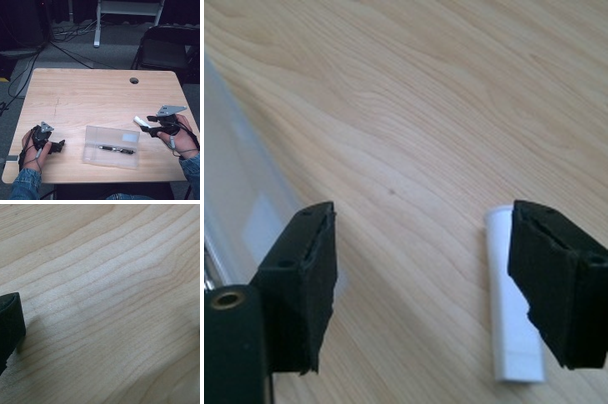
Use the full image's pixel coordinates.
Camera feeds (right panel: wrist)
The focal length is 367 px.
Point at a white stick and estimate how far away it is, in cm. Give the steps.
Location: (514, 346)
Edges: (506, 205), (520, 382)
Apparent size = √((520 − 506)² + (382 − 205)²) = 178 px
Real size ≈ 8.8 cm
Depth = focal length × real size / apparent size = 367 × 8.8 / 178 = 18.1 cm
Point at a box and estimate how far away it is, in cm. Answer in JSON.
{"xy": [206, 144], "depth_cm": 25.1}
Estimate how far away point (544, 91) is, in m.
0.29
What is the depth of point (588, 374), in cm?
18.2
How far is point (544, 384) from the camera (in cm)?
18.0
